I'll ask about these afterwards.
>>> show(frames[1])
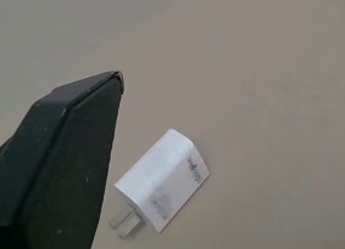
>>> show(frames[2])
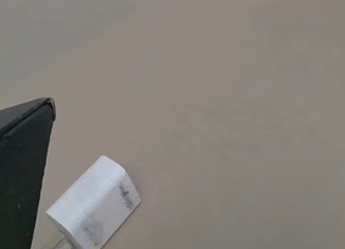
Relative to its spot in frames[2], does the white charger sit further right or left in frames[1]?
right

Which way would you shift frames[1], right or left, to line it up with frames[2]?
left

